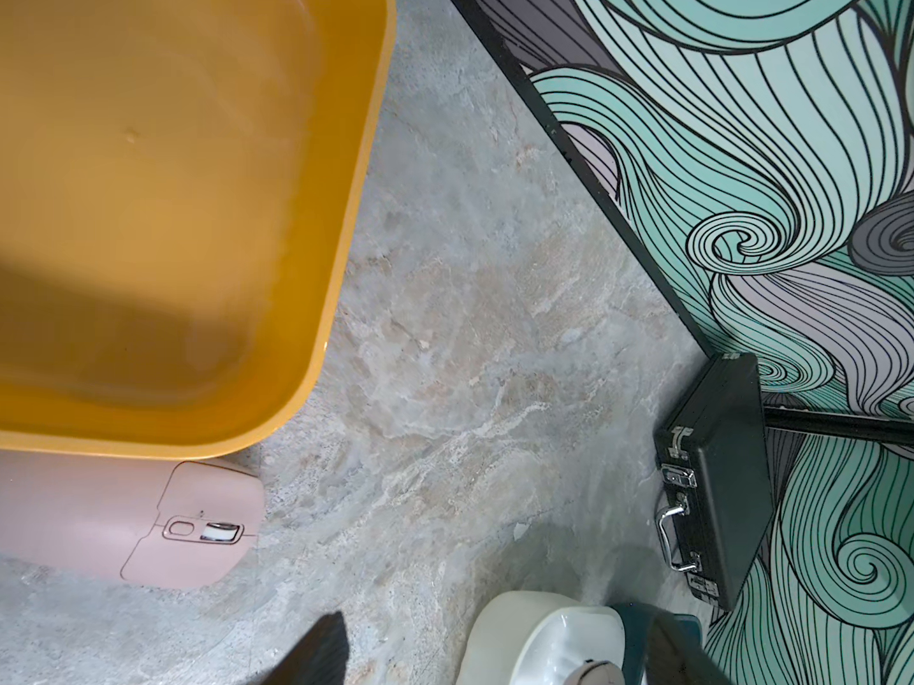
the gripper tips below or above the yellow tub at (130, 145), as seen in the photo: below
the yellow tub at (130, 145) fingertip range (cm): 24
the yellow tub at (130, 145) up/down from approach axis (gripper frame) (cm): up: 9
